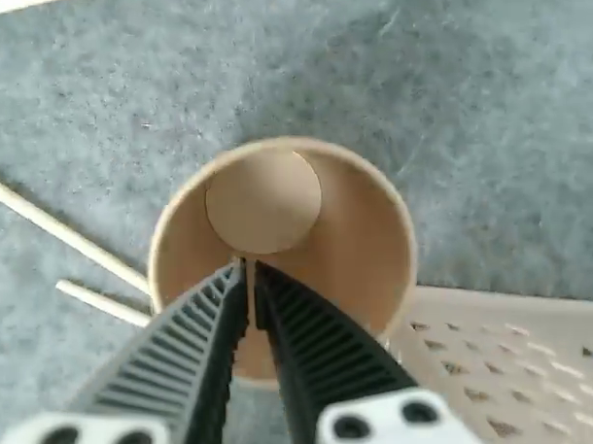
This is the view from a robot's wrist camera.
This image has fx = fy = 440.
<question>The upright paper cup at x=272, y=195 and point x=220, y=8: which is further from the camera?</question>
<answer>The upright paper cup at x=272, y=195.</answer>
